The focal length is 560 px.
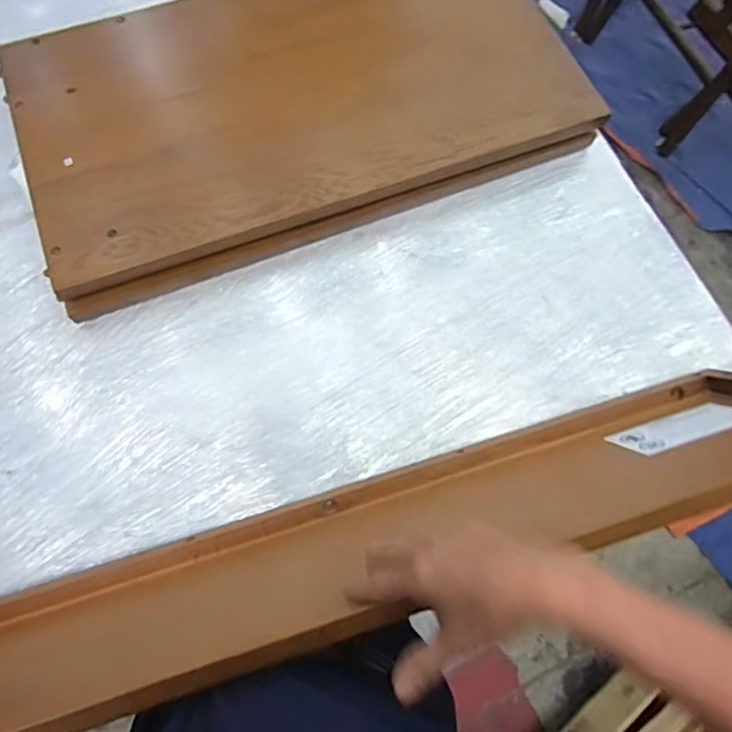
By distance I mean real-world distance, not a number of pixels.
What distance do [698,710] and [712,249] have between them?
172.1 centimetres

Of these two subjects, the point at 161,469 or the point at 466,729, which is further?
the point at 466,729

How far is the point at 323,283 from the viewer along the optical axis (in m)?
0.71

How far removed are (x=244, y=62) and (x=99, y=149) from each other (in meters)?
0.25

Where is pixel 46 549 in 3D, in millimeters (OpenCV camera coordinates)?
(-355, 202, 594)

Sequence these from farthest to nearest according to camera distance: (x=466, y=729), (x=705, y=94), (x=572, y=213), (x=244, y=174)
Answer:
(x=705, y=94)
(x=466, y=729)
(x=572, y=213)
(x=244, y=174)

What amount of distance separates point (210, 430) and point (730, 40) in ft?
5.39

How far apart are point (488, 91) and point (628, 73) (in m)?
1.49

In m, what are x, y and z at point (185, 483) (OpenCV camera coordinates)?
(-0.208, 0.133, 0.625)

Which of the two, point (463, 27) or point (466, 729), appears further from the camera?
point (466, 729)

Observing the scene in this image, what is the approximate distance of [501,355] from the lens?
701mm

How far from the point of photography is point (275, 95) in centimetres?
76.0

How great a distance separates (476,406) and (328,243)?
0.28 m

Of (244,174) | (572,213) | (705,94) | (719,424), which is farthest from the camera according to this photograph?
(705,94)

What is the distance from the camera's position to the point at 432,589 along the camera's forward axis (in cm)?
37.0

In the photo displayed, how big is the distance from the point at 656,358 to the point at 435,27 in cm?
57.2

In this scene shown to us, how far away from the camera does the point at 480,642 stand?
0.36 metres

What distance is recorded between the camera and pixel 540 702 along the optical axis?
1.34 metres

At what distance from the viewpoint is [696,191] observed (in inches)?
69.53

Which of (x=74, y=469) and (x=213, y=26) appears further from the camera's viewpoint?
(x=213, y=26)

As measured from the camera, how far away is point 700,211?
5.810 ft

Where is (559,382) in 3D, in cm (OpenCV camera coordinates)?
(23.1, 1.9, 69.7)

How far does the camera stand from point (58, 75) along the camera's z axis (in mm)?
710
